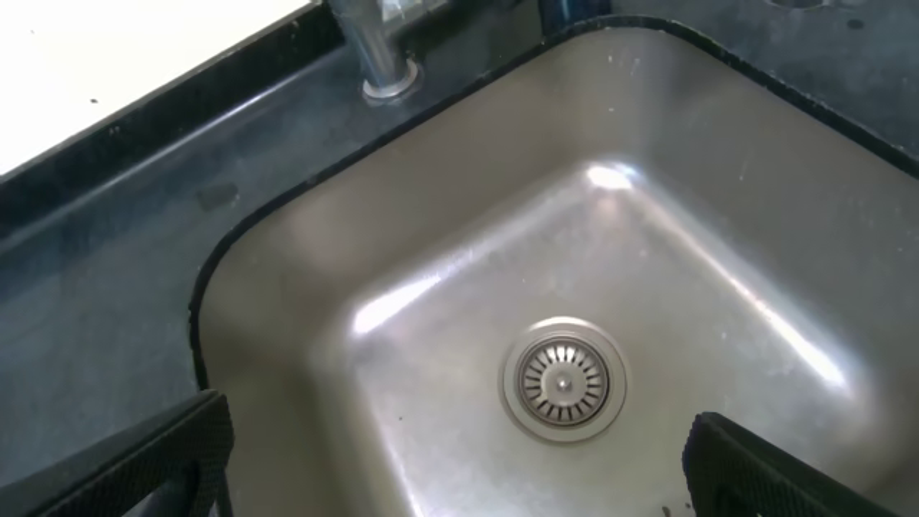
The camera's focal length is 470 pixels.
Which horizontal and vertical shift centers the end effector on the faucet (centimetres)? Round it.
=> 7 cm left, 4 cm up
Along the line the hand is pointing, how far ahead of the fingertips does the faucet lie (centimetres)? Round it.
=> 35 cm
